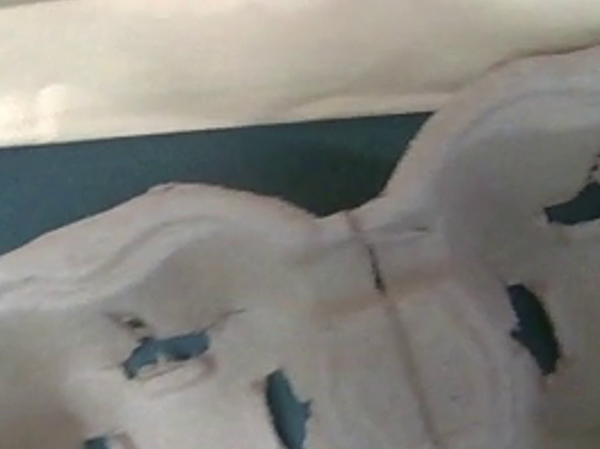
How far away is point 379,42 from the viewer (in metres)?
0.189

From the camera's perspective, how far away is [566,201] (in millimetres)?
214

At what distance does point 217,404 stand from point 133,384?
2.2cm

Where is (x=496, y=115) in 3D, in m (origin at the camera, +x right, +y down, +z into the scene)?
(0.038, -0.021, 0.179)

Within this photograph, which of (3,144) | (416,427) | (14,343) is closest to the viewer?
(416,427)

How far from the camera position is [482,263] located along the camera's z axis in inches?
7.96

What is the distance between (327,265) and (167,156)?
67 millimetres

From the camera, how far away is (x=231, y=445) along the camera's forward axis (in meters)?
0.215

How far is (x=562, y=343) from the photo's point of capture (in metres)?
0.211

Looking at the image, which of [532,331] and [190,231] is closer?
[190,231]

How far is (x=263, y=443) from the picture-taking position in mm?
215

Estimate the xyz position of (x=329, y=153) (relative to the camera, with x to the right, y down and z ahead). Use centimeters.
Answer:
(0.7, -1.7, 22.5)

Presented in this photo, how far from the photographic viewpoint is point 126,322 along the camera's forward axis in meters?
0.201

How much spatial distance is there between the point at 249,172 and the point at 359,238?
5.3 cm

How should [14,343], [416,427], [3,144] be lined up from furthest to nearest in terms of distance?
[3,144]
[14,343]
[416,427]

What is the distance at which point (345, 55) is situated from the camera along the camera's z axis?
19.3 cm

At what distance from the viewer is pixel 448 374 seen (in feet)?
0.565

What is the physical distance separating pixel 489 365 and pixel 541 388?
40 millimetres

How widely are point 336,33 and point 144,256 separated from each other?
0.061 m

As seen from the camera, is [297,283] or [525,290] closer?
[297,283]

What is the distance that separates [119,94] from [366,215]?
0.067 m

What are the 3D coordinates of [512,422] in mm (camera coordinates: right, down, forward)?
(40, 38, 171)
